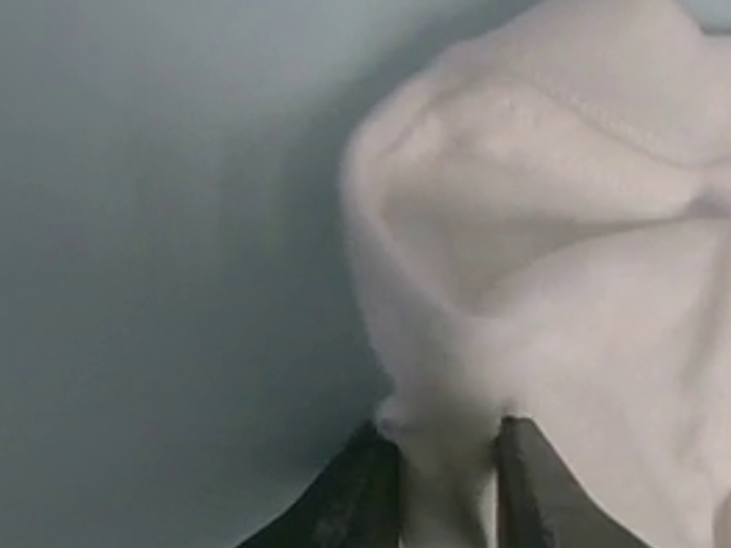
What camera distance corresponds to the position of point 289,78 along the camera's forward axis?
0.127m

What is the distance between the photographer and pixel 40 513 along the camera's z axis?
0.388 feet

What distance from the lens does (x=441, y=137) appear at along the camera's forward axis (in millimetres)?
146

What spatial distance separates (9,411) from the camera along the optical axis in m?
0.115

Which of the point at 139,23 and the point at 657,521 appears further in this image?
the point at 657,521

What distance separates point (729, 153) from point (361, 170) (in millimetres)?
74

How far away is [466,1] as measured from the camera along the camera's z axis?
0.140 metres

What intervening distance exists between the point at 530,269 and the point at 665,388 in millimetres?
37

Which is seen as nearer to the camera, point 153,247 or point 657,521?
point 153,247

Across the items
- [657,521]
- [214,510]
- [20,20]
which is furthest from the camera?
[657,521]

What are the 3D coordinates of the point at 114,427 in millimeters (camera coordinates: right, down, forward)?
(-28, 17, 122)

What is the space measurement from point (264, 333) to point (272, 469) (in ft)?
0.059

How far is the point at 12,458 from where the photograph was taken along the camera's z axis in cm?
11.6

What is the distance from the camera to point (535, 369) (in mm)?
154

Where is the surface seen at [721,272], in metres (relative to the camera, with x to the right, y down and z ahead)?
(0.058, 0.000, 0.173)

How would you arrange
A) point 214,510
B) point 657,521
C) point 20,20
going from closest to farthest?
1. point 20,20
2. point 214,510
3. point 657,521

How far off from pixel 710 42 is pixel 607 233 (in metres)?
0.038

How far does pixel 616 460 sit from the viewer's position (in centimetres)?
16.7

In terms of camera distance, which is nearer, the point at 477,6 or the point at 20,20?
the point at 20,20

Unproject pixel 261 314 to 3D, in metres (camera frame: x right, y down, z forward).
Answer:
(-0.012, 0.005, 0.130)

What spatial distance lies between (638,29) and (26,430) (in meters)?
0.101

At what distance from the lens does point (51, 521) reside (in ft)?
0.391
